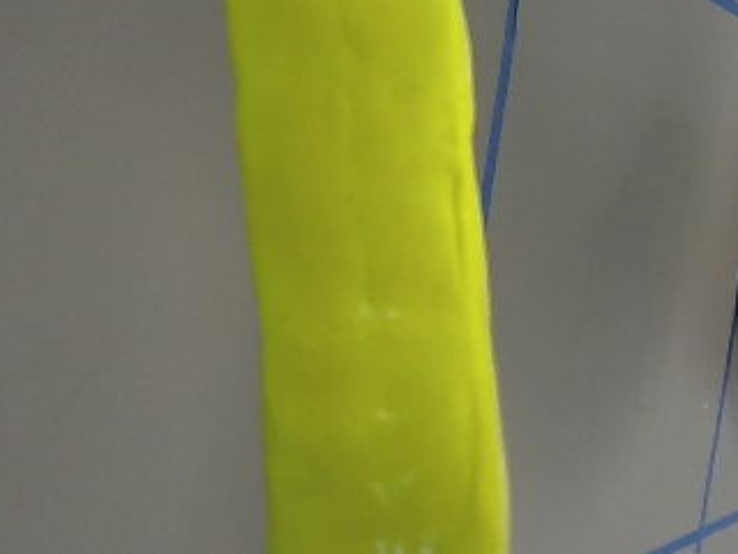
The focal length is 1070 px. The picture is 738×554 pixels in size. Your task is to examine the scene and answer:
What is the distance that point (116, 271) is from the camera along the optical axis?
36.0 cm

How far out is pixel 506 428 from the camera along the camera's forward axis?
59.9cm

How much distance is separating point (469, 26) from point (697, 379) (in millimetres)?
429

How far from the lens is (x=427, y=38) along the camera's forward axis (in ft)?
0.460

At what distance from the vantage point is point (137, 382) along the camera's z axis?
0.377 metres

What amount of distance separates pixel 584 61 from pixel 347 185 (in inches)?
19.18

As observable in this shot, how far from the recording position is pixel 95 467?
0.370 meters

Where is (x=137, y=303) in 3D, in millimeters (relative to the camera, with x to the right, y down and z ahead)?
(-80, 9, 370)

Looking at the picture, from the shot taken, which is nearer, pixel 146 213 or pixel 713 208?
pixel 146 213

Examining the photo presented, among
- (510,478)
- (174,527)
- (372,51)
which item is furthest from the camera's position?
(510,478)

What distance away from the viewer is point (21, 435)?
0.343 metres

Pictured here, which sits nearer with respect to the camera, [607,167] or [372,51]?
[372,51]

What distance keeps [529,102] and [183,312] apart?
0.821ft

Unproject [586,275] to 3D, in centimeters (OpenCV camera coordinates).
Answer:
(12.9, -0.1, 64.6)

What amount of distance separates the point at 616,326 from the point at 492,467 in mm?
565

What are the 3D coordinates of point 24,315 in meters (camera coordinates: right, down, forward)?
(-0.108, 0.012, 0.333)

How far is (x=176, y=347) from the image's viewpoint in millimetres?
389

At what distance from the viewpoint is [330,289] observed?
0.457 ft

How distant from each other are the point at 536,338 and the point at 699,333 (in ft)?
0.839

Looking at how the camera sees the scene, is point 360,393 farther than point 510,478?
No

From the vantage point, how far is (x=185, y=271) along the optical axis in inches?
15.16

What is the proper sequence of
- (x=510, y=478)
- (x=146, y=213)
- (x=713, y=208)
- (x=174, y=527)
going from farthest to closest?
(x=713, y=208) → (x=510, y=478) → (x=174, y=527) → (x=146, y=213)

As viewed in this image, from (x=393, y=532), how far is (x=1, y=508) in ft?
0.777
